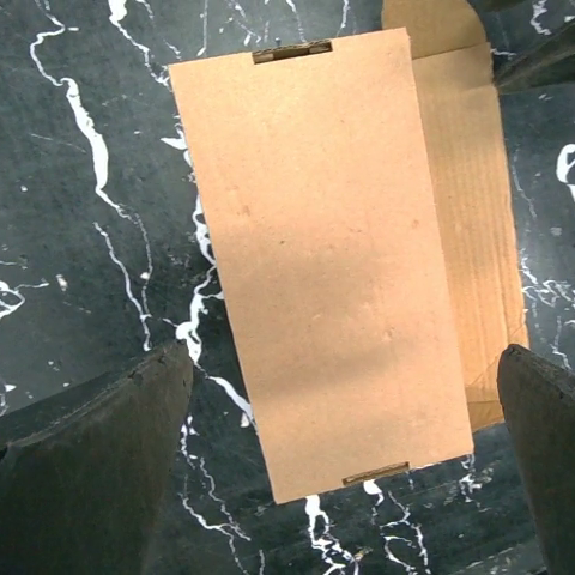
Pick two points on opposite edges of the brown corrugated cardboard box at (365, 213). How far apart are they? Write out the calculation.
Real size ≈ 17.8 cm
Opposite edges: (324, 41), (427, 464)
Size in the image = √((427 - 324)² + (464 - 41)²) = 435 px
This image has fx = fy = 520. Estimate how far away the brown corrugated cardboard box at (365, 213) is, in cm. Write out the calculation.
Distance = focal length × real size / size in the image = 520 × 17.8 / 435 = 21.3 cm
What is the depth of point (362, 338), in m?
0.213
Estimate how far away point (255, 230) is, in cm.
19.9
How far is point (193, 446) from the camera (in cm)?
26.2
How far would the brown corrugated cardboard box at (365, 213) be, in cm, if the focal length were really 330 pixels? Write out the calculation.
Distance = focal length × real size / size in the image = 330 × 17.8 / 435 = 13.5 cm
